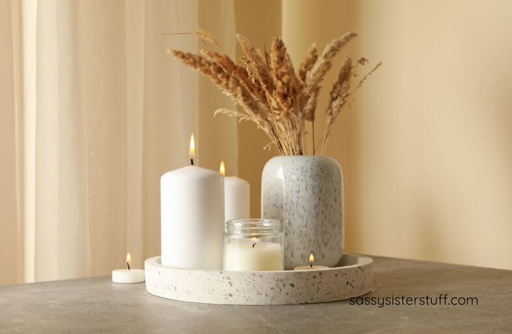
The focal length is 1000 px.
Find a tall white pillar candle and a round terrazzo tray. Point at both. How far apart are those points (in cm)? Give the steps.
Tall white pillar candle: pixel (191, 217), depth ≈ 116.4 cm
Round terrazzo tray: pixel (261, 284), depth ≈ 111.3 cm
Difference across the image ≈ 10.8 cm
Depth difference = 116.4 - 111.3 = 5.1 cm
Total distance = √(difference across the image² + depth difference²) = √(10.8² + 5.1²) = 11.9 cm
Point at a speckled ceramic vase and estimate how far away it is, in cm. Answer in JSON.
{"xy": [305, 206], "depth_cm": 121.5}
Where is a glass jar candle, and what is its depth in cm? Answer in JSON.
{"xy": [253, 245], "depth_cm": 115.3}
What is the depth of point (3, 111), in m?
1.526
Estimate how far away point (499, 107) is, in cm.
156.8
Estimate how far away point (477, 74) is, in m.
1.602
